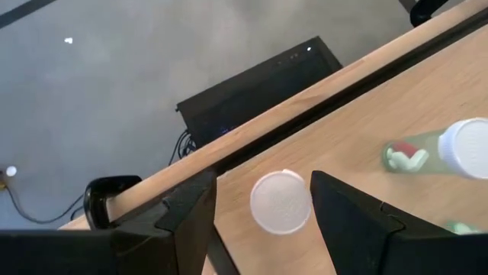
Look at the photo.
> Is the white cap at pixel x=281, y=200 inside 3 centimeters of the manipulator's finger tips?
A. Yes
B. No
B. No
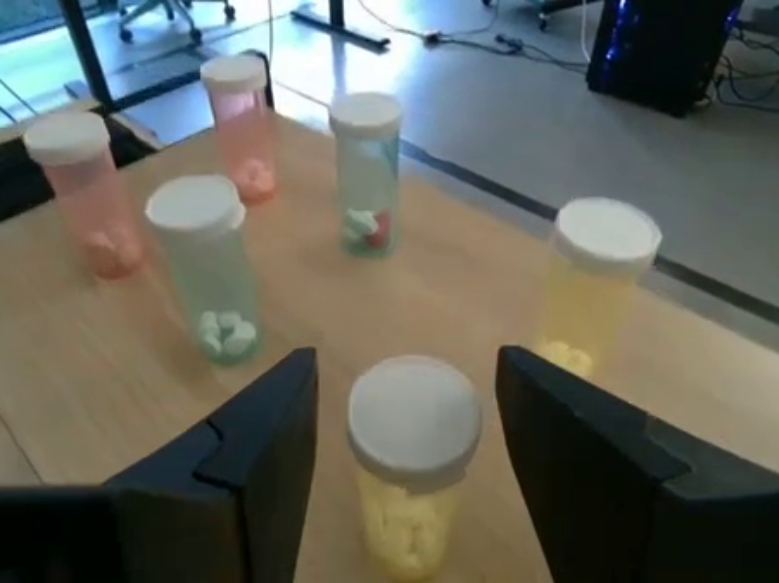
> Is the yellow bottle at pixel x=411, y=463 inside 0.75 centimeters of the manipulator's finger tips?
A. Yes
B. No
B. No
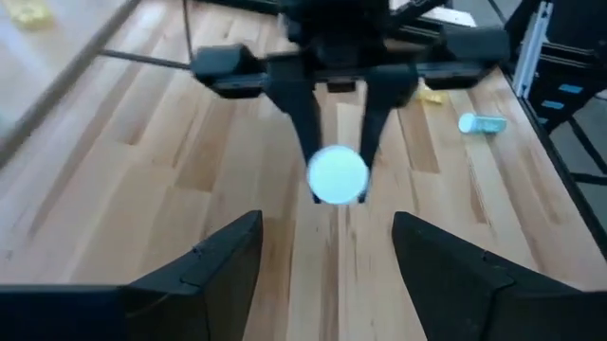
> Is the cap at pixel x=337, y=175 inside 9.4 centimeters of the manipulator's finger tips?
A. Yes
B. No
A. Yes
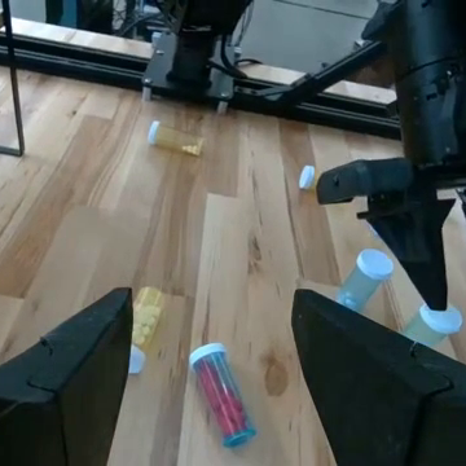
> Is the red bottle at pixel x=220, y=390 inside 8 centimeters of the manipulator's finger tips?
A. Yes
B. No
B. No
